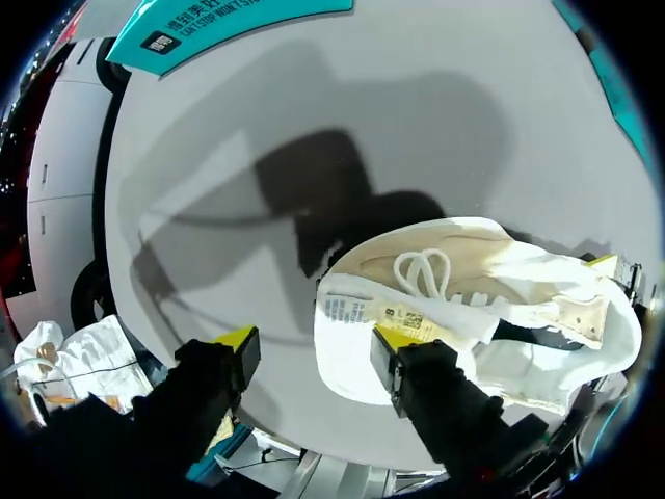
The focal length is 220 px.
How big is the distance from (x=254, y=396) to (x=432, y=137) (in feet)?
1.235

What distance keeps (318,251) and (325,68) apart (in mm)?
175

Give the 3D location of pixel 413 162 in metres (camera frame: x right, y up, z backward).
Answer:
(0.068, 0.067, -0.151)

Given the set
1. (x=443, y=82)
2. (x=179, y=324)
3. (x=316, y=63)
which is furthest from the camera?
(x=179, y=324)

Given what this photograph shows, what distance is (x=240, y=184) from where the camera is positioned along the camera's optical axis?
20.2 centimetres

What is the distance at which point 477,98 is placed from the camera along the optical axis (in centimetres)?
12.0

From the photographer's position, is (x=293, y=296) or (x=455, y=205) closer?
(x=455, y=205)

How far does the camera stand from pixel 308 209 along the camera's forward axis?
184 mm

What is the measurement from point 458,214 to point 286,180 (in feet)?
0.483

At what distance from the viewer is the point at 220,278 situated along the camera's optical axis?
231 mm

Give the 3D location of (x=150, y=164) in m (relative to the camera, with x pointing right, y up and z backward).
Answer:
(-0.286, 0.137, -0.255)

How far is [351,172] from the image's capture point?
0.550 ft

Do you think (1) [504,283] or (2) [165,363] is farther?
(2) [165,363]

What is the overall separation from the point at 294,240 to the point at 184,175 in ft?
0.586

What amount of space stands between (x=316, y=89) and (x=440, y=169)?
129 mm

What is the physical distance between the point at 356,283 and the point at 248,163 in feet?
0.508

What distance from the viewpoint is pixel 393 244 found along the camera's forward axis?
0.491ft

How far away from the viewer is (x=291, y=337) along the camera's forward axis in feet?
0.699

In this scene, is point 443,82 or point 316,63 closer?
point 443,82

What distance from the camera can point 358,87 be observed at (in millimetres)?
151

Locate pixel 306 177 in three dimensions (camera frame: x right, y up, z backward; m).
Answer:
(-0.016, 0.061, -0.180)

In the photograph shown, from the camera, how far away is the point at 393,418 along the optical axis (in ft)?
0.636

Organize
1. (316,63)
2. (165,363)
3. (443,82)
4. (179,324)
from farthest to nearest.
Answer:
1. (165,363)
2. (179,324)
3. (316,63)
4. (443,82)
